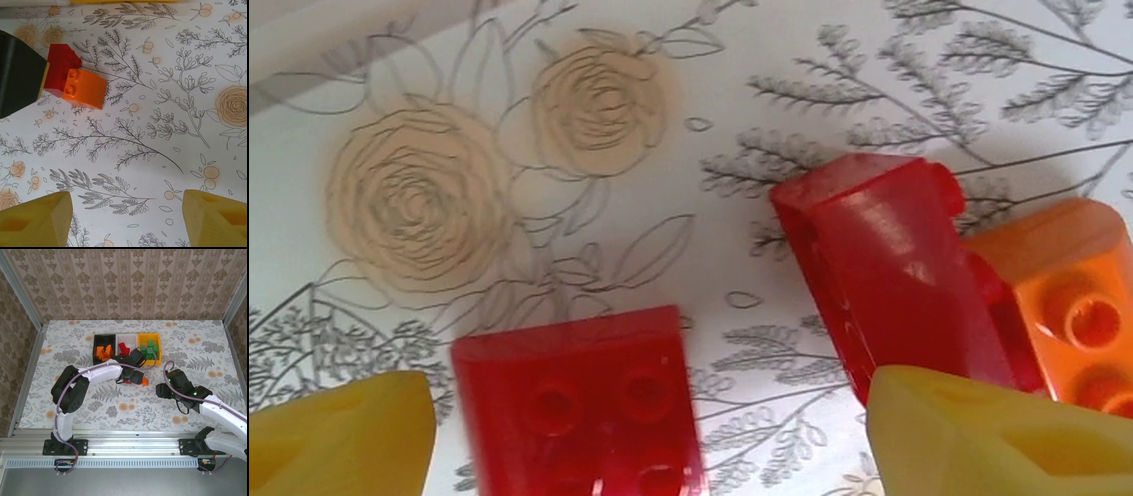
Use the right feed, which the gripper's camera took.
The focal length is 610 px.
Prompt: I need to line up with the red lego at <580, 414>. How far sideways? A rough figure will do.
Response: left by 13 mm

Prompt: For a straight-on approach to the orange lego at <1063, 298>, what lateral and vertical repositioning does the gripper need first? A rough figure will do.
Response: right by 68 mm and up by 10 mm

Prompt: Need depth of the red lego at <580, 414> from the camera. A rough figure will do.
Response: 106 mm

